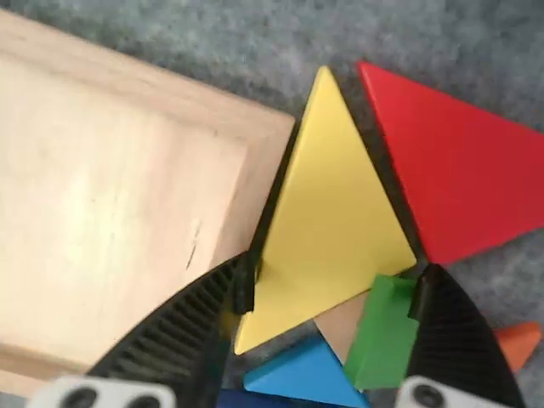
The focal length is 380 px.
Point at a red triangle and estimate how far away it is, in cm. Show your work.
Pixel: (450, 178)
Endpoints: (394, 166), (513, 122)
Span in pixels = sqrt((513 - 394)^2 + (166 - 122)^2) = 127 px
Real span: about 3.4 cm
Distance from the camera = focal length * real span / span in pixels = 380 * 3.4 / 127 = 10.2 cm
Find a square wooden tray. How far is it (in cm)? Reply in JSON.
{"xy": [153, 93], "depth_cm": 10.6}
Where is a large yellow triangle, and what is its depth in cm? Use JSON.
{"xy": [327, 204], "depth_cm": 11.0}
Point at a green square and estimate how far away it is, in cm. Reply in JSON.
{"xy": [383, 336], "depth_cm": 11.8}
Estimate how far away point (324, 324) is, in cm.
12.8
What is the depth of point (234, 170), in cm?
11.9
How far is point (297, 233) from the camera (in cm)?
11.2
